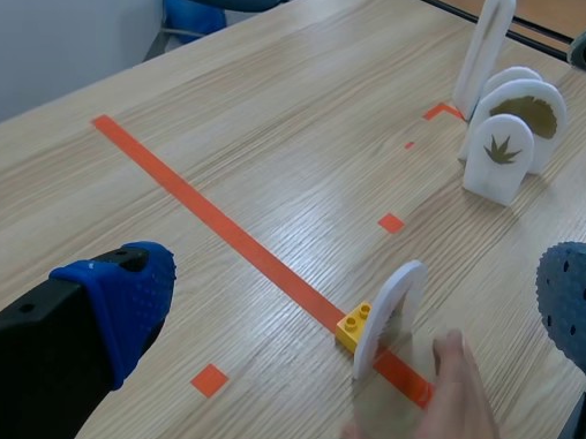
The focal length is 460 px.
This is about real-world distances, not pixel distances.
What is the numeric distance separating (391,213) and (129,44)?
1.512 meters

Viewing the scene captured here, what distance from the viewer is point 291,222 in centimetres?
42.8

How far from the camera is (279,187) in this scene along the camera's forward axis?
0.459 m

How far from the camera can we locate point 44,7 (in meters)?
1.278

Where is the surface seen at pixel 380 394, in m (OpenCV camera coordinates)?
(0.063, 0.128, 0.320)

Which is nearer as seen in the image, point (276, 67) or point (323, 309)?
point (323, 309)

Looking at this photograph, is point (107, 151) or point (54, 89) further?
point (54, 89)

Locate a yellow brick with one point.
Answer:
[350,330]

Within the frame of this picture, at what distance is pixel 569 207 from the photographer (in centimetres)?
44.6

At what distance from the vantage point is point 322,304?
370mm

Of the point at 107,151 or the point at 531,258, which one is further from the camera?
the point at 107,151

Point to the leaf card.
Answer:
[392, 318]

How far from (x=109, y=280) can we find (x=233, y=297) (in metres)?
0.289

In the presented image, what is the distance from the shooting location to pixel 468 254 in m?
0.405

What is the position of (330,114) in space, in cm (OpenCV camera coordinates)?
(4.4, -12.3, 53.9)

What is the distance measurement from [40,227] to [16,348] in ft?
1.306

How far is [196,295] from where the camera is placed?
1.230 ft

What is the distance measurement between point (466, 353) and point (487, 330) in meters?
0.060

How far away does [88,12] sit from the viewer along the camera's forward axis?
1.429m
